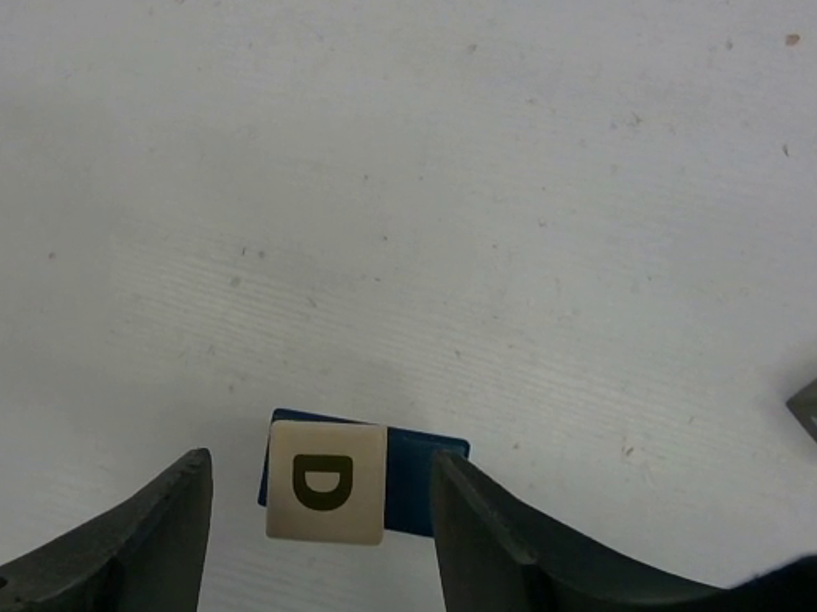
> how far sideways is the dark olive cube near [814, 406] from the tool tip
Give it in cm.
My estimate is 17.7 centimeters right.
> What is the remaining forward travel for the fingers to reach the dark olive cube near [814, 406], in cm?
Roughly 5.8 centimeters ahead of the tips.
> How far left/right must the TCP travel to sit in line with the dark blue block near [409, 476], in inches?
It comes to 0.9 inches right.
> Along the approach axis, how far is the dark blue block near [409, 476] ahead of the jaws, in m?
About 0.012 meters.
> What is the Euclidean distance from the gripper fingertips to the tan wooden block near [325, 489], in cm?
approx 1.4 centimeters
